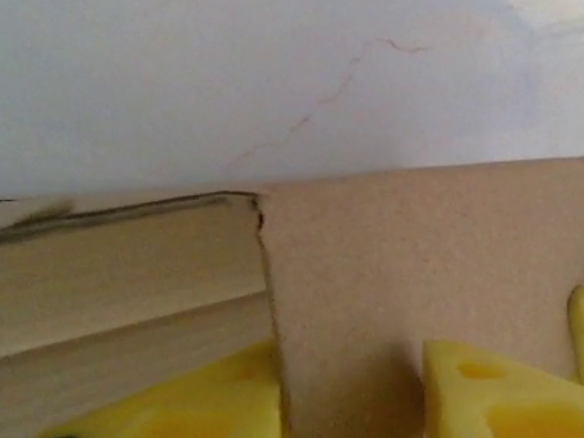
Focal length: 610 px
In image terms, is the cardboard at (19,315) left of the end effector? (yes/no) Yes
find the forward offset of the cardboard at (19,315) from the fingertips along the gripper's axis Roughly 8.3 cm ahead of the tips.
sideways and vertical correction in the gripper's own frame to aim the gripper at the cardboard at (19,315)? Move the gripper 11.1 cm left and 6.3 cm down.
